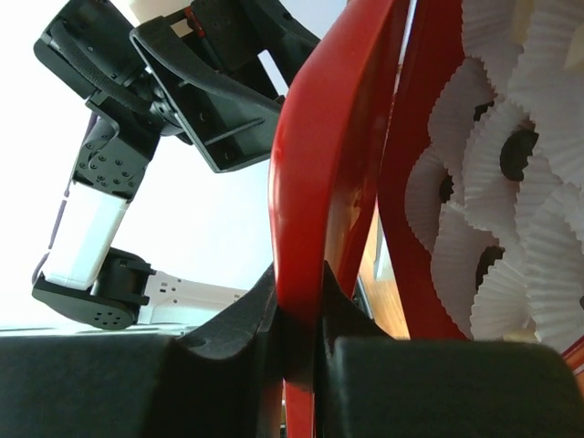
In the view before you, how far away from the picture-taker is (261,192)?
2.857ft

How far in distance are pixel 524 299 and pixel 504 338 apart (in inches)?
1.12

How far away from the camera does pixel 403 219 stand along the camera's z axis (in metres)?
0.284

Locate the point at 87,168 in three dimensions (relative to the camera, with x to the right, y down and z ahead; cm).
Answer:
(-18.6, -4.6, 36.8)

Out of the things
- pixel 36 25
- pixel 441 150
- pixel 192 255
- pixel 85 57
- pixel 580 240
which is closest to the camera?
pixel 580 240

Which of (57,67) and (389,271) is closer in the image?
(57,67)

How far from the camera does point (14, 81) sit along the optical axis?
0.750m

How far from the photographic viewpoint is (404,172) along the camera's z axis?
28.5 centimetres

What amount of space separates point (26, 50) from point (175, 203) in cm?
37.7

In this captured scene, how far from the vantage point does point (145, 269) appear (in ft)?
1.836

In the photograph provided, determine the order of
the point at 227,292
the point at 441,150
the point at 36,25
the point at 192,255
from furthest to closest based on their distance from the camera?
the point at 192,255, the point at 36,25, the point at 227,292, the point at 441,150

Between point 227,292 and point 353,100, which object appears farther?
point 227,292

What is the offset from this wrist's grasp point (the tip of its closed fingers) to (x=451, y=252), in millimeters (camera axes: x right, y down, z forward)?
(95, 2, 87)

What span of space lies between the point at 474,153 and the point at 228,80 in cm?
14.9

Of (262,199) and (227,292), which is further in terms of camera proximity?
(262,199)

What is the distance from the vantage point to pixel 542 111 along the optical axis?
0.152m

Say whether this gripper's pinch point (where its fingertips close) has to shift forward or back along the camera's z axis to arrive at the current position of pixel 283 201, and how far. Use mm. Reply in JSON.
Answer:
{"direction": "back", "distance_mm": 64}

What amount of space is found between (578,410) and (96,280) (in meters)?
0.560

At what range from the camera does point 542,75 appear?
0.153 metres

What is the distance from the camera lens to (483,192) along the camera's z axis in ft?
0.673

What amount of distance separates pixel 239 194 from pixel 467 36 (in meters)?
0.699

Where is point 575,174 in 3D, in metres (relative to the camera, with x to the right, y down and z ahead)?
(0.107, -0.017, 0.139)

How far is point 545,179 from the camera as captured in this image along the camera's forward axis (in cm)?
15.2

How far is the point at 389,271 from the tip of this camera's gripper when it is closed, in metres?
0.297

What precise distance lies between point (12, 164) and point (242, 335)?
3.073 ft

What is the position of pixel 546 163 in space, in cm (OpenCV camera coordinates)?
(10.2, -2.2, 15.0)

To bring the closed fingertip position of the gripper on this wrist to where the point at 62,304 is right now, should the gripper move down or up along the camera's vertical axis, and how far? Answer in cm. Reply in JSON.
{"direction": "down", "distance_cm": 8.5}
